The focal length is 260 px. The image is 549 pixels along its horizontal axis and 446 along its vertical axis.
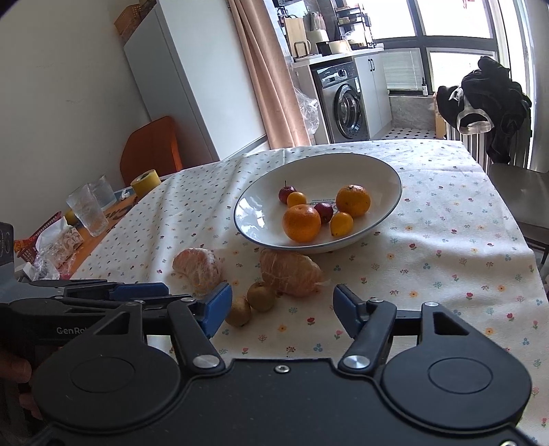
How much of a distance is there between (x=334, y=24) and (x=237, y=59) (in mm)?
1888

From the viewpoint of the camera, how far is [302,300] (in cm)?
23.2

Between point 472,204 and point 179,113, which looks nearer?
point 472,204

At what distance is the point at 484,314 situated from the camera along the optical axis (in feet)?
0.501

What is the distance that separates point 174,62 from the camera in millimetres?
874

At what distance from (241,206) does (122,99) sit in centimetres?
138.1

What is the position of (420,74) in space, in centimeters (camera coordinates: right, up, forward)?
(145.0, 159.8, 204.5)

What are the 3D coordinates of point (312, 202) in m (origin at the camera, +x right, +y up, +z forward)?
(0.042, 0.033, 0.348)

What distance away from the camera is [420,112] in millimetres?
2228

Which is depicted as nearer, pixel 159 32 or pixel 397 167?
pixel 397 167

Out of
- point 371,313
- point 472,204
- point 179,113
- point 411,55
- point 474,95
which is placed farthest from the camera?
point 411,55

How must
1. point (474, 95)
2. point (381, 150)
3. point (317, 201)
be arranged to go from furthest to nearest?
point (474, 95)
point (381, 150)
point (317, 201)

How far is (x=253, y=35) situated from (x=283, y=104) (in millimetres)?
419

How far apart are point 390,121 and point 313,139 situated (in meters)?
1.467

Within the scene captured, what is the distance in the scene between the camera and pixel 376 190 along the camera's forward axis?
306mm

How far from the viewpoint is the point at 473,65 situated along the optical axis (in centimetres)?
158.3

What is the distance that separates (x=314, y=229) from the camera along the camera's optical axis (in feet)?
0.882

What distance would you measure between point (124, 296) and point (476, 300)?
30.8 centimetres

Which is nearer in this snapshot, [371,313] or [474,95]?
[371,313]

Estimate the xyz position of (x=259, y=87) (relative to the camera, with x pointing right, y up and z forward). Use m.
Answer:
(-0.112, 0.706, 1.167)

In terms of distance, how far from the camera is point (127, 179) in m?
1.258

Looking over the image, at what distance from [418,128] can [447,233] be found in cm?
270.0

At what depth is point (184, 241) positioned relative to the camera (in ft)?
1.237
